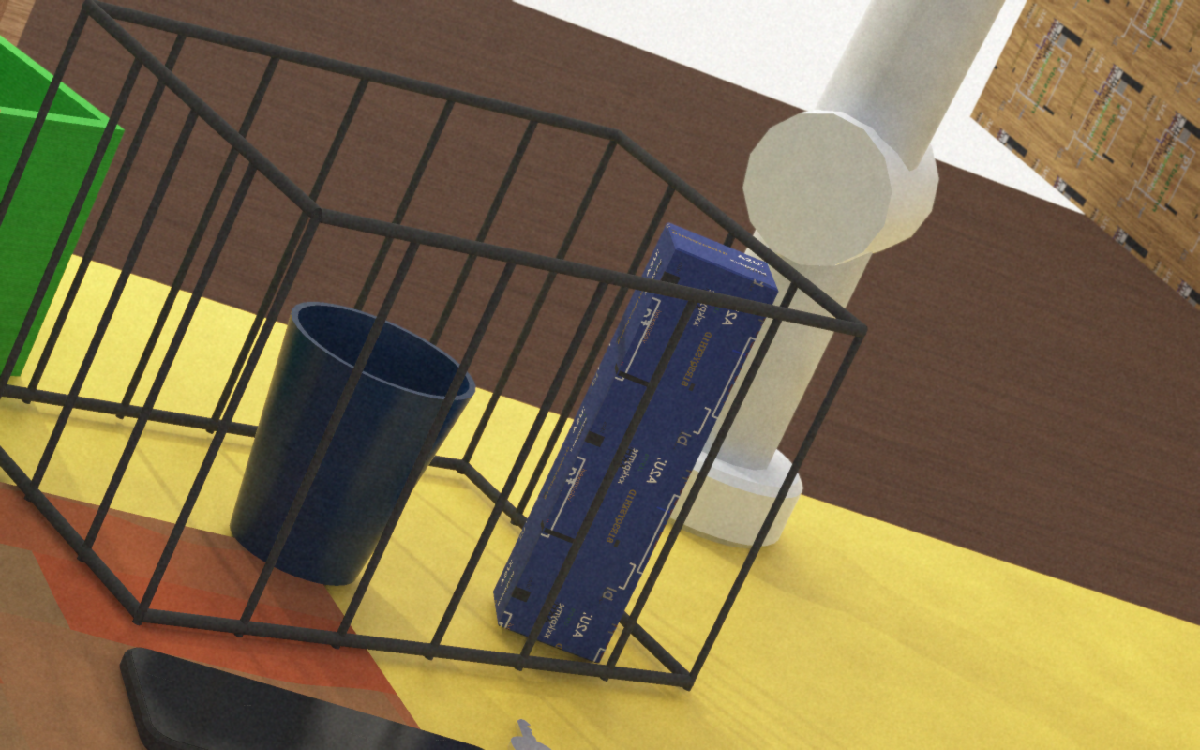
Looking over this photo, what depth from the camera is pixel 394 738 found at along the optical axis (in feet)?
4.820

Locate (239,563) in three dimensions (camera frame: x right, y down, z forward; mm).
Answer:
(-147, 77, 1587)

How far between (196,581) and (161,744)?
0.575ft

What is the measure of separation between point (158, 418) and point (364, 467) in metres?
0.149

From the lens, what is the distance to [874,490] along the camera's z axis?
4.672 metres

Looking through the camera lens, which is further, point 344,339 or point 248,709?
point 344,339

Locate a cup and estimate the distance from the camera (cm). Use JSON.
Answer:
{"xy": [356, 448], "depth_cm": 157.5}

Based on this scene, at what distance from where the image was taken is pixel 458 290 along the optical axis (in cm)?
175.3

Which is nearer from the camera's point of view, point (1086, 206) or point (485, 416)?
point (485, 416)

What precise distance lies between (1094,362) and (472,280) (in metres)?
1.366

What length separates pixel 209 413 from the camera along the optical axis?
68.61 inches

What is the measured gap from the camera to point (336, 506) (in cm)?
158.7

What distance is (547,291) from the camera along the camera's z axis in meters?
1.783

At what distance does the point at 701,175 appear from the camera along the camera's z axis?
19.006 ft

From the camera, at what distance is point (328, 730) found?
4.754 feet

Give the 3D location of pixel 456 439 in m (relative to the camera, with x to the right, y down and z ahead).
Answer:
(-0.069, 0.031, 1.860)

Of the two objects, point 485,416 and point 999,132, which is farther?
point 999,132

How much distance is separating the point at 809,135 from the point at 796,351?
0.108 m
